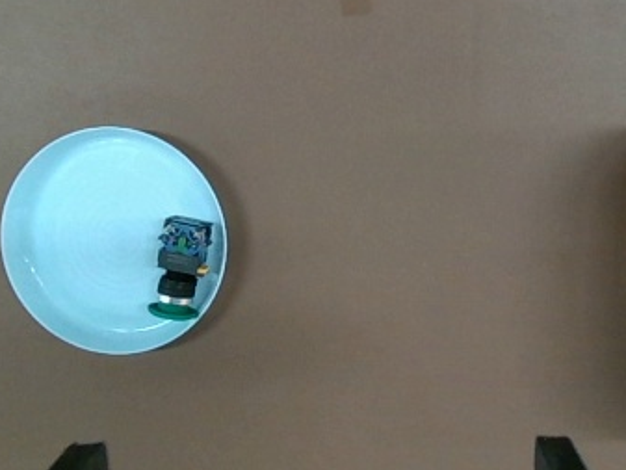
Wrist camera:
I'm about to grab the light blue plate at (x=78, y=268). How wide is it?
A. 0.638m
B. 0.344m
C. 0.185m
C
